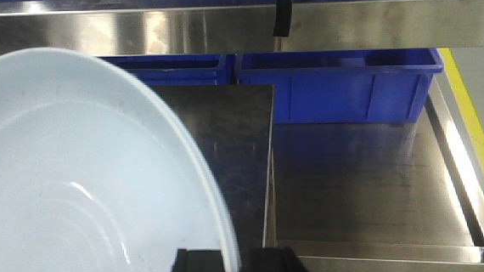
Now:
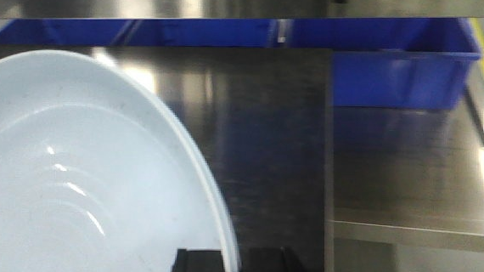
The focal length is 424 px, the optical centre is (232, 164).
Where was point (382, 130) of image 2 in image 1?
[344, 148]
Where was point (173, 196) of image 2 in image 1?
moved
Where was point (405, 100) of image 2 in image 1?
[366, 115]
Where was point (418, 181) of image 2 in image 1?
[381, 203]
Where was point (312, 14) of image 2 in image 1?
[254, 46]
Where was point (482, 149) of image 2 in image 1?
[445, 166]
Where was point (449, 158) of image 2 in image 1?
[412, 177]
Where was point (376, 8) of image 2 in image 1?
[324, 39]
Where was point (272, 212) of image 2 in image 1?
out of view
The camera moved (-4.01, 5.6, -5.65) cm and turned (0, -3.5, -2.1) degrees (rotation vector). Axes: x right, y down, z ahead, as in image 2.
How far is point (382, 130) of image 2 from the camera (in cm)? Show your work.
Match in image 1: (344, 148)
Lens distortion: small
With the camera's turn undone = (344, 148) rotated by (0, 3.5, 2.1) degrees = (373, 152)
Disparity in y = 152 - 130 = 22 px
Pixels from centre = 152 - 164 = -12 px
Depth = (focal length * move down - pixels from centre * move ahead) / disparity = (424 * 5.6 - (-12) * (-5.65)) / 22 = (2374.4 - 67.8) / 22 = 2306.6 / 22 = 104.8 cm
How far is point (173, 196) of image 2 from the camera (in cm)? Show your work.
Match in image 1: it moved, so can't triangulate
Estimated depth ~ 15.6 cm
